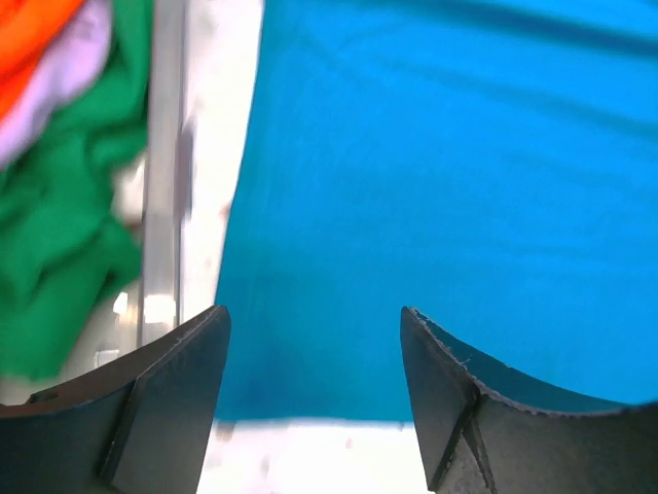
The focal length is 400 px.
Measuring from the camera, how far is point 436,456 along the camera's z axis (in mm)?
101

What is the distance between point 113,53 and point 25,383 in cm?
17.0

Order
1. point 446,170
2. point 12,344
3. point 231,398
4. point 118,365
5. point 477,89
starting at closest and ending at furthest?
point 118,365 → point 12,344 → point 231,398 → point 446,170 → point 477,89

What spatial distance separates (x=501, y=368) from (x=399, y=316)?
0.148m

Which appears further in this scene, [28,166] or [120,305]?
[120,305]

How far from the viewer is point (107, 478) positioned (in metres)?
0.068

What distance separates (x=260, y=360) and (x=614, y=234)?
0.830 ft

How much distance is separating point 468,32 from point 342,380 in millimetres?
268

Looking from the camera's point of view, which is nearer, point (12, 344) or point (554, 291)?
point (12, 344)

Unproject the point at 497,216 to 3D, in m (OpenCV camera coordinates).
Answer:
(0.107, -0.022, 0.265)

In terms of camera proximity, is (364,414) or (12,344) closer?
(12,344)

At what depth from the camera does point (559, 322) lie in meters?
0.252

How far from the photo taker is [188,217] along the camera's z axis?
0.233 metres

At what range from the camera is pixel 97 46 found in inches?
7.53

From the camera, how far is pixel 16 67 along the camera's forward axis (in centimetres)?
16.9

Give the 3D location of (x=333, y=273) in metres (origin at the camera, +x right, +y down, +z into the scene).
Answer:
(-0.001, 0.013, 0.237)

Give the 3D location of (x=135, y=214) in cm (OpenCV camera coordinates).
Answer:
(-10.6, -1.9, 21.0)

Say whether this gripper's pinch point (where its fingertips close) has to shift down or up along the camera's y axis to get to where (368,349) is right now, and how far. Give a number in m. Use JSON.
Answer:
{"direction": "down", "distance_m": 0.032}

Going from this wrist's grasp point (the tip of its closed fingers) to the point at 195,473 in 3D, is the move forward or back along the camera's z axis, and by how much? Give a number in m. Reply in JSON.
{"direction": "back", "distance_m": 0.036}

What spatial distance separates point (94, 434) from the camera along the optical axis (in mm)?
64

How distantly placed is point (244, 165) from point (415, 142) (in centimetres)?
11.4

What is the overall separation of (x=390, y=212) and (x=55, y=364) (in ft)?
0.638

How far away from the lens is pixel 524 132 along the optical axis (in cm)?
28.6

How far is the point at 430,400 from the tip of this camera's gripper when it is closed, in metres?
0.056

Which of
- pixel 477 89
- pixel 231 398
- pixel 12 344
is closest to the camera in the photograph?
pixel 12 344

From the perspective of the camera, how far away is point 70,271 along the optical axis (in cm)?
18.4

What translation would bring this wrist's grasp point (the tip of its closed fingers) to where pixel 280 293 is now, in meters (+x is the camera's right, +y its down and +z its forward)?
(-0.024, 0.000, 0.081)
